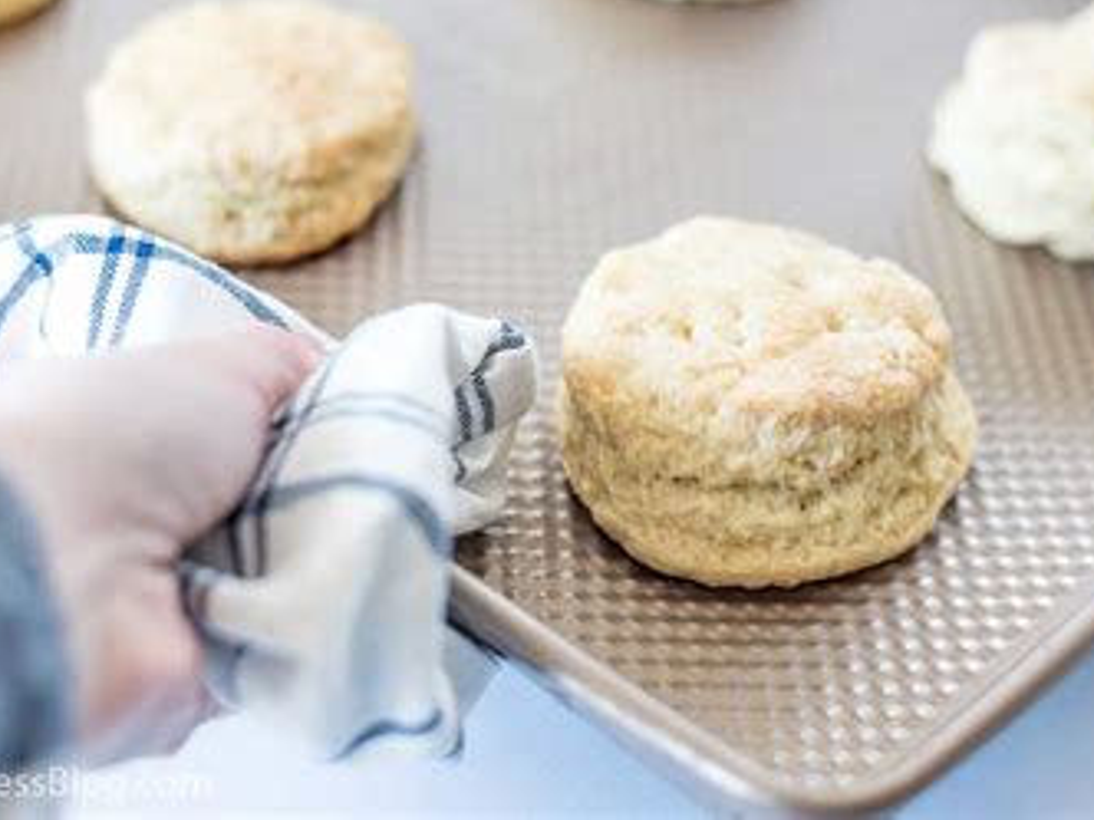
Camera distance of the striped kitchen towel seen at (317,489)? Use a full sentence. -> Seen from the camera, the striped kitchen towel seen at (317,489) lies at a depth of 489 mm.
Camera distance of the scone seen at (759,406)? Use a full sentence. -> Seen from the camera, the scone seen at (759,406) lies at a depth of 539 mm.
Camera distance of pixel (772,439)? Use a full sentence. -> Seen from the camera, pixel (772,439) lies at a depth of 541 mm.
Camera distance of pixel (851,100)? Use a full sentence. -> Seen from the camera, pixel (851,100) lies at a depth of 689 mm.
Camera distance of pixel (960,156)? Use a full sentence. -> Seen from the camera, pixel (960,156) lies at a depth of 658 mm.
